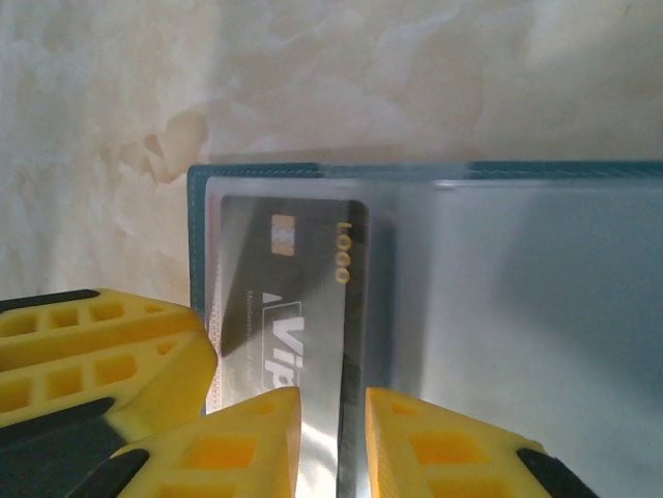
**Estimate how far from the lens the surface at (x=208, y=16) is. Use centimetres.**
Roughly 14.3 cm.

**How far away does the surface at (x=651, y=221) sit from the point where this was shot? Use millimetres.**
Maybe 75 mm.

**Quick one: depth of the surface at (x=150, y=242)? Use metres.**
The surface at (x=150, y=242) sits about 0.174 m away.

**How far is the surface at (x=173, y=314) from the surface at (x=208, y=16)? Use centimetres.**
Straight line: 10.5 cm.

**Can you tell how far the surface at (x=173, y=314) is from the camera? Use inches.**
Maybe 5.2 in.

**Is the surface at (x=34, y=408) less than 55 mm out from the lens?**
no

